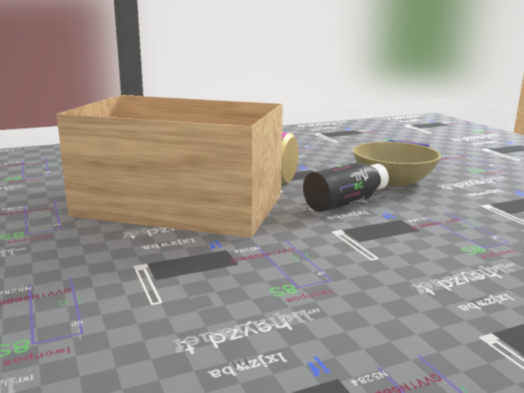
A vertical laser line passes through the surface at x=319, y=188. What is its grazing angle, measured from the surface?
0°.
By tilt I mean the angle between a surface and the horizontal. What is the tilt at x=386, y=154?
60°.
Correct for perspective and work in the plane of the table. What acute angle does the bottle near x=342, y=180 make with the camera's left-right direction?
37°.
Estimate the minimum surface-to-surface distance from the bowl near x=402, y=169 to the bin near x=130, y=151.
108 millimeters.
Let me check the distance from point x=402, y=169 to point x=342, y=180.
105 millimeters.
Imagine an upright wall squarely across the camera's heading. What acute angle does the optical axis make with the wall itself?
70°.
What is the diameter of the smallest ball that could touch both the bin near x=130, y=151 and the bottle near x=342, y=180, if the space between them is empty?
31 millimeters.
